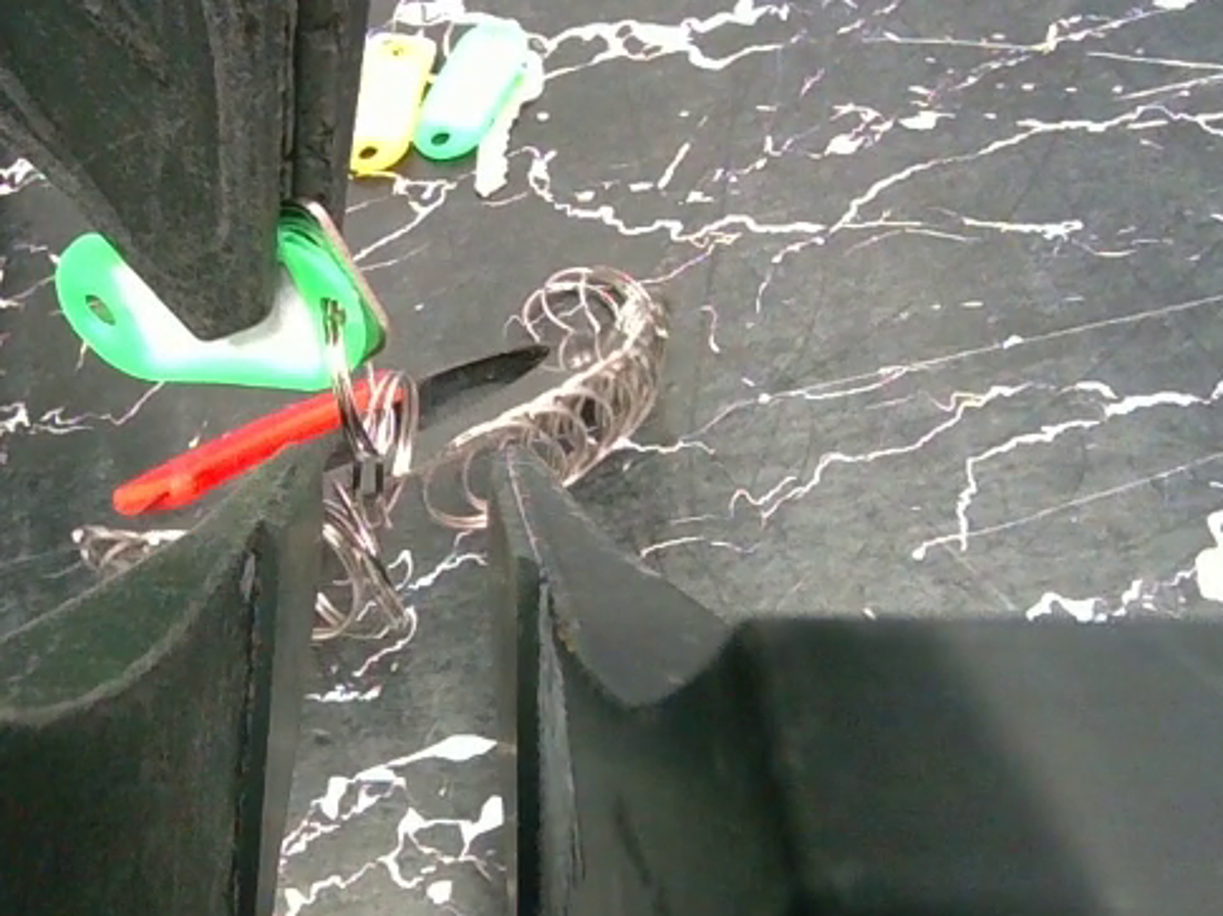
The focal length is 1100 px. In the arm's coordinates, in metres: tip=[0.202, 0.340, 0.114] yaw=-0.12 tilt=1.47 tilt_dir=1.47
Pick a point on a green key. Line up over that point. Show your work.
Green key: at (144, 331)
Going straight down, the gripper lands at: (398, 468)
Gap right in the picture ≈ -0.030 m
Gap up in the picture ≈ 0.013 m
Picture right, in the arm's axes = (cos(yaw), sin(yaw)) = (cos(-0.12), sin(-0.12)) = (0.993, -0.120)
Picture up, in the arm's axes = (-sin(yaw), cos(yaw)) = (0.120, 0.993)
Move = gap right × picture right + gap up × picture up = -0.030 × (0.993, -0.120) + 0.013 × (0.120, 0.993) = (-0.028, 0.017) m
Goal = tip + move = (0.202, 0.340) + (-0.028, 0.017) = (0.174, 0.357) m
Length of the move = √((-0.028)² + 0.017²) = 0.033 m
Lined up already (within 0.02 m)? 0.033 ≥ 0.02, so no
